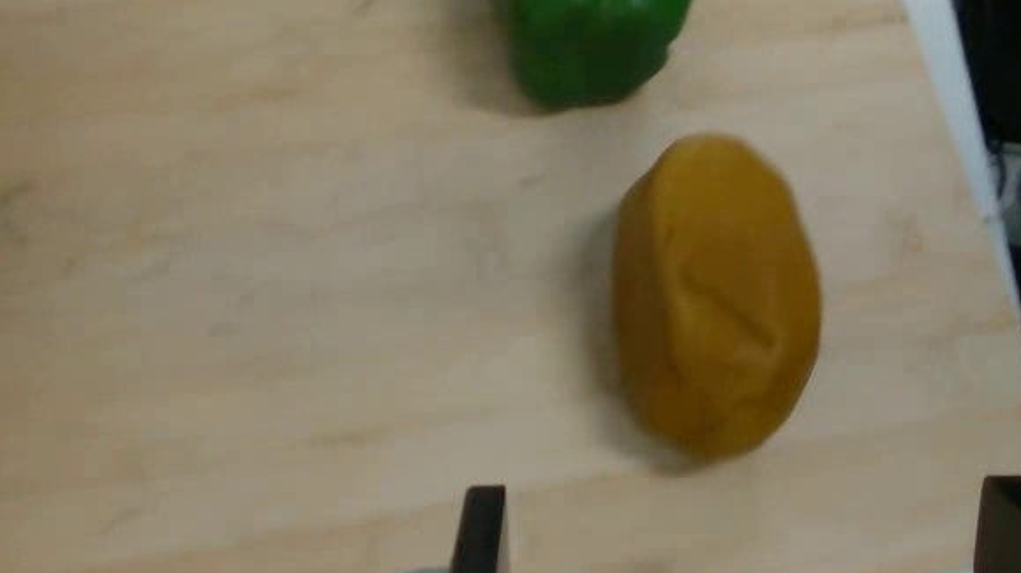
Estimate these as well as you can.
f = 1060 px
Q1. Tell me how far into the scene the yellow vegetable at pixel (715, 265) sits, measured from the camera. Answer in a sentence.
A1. The depth of the yellow vegetable at pixel (715, 265) is 27.6 centimeters.

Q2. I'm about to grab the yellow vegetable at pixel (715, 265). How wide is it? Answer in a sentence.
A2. To grasp the yellow vegetable at pixel (715, 265), the gripper must open about 5.6 centimeters.

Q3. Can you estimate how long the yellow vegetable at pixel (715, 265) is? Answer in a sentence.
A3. From one end to the other, the yellow vegetable at pixel (715, 265) is roughly 8.8 centimeters.

